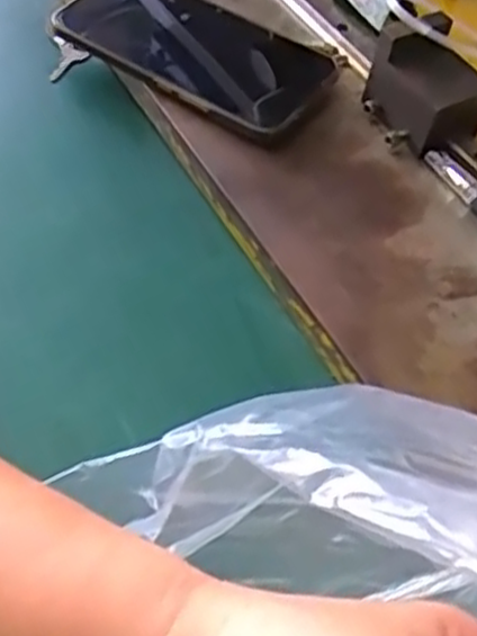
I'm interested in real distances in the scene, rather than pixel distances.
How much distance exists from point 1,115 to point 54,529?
27.2 cm

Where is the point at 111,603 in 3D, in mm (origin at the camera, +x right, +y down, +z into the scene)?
(-36, 79, 236)

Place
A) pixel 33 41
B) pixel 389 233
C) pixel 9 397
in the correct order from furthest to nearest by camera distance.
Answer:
pixel 33 41 → pixel 389 233 → pixel 9 397

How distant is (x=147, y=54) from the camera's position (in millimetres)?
518

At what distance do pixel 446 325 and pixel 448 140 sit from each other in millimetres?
108

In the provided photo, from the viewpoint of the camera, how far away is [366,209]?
0.39 m

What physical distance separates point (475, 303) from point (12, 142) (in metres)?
0.26

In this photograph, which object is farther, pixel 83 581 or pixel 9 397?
pixel 9 397

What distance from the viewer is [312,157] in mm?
411

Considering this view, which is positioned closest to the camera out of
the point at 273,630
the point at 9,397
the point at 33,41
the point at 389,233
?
the point at 273,630

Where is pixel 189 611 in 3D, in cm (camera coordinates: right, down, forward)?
(-1.4, 8.1, 23.8)

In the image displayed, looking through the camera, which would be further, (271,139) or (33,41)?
(33,41)

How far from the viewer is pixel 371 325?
35.7cm

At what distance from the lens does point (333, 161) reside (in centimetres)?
40.9

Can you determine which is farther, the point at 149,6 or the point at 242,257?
the point at 149,6

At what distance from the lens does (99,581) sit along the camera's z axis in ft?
0.78

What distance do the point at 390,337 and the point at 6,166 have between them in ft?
0.73

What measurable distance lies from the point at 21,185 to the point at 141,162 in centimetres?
6.6

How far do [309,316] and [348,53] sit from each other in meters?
0.18

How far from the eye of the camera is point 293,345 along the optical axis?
0.37 meters

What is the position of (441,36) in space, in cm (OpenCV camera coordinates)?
(10.8, -14.9, 40.8)

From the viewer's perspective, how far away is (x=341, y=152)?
0.41m

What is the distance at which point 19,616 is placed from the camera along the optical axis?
9.36 inches
